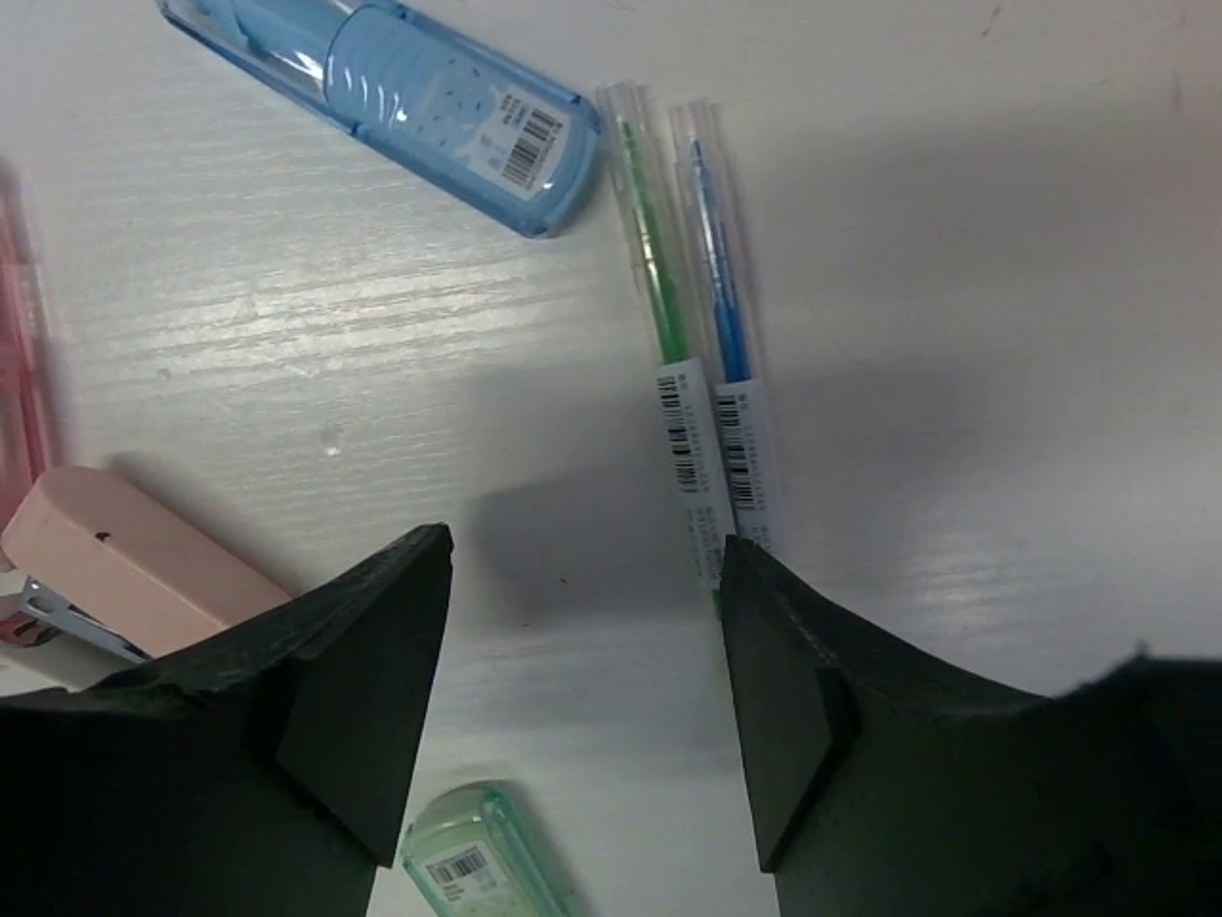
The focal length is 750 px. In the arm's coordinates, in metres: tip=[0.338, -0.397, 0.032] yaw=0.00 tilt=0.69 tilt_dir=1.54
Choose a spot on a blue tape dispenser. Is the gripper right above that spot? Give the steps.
Blue tape dispenser: pixel (482, 125)
Where the gripper would land: (581, 531)
Offset right in the image ≈ -0.018 m
Offset up in the image ≈ 0.078 m
Image right, in the arm's axes = (cos(yaw), sin(yaw)) = (cos(0.00), sin(0.00)) = (1.000, 0.000)
Image up, in the arm's axes = (-sin(yaw), cos(yaw)) = (0.000, 1.000)
Move = offset right × image right + offset up × image up = -0.018 × (1.000, 0.000) + 0.078 × (0.000, 1.000) = (-0.018, 0.078) m
Goal = tip + move = (0.338, -0.397) + (-0.018, 0.078) = (0.320, -0.319) m
Length of the move = √((-0.018)² + 0.078²) = 0.080 m
Lined up (within 0.02 m)? 0.080 ≥ 0.02, so no
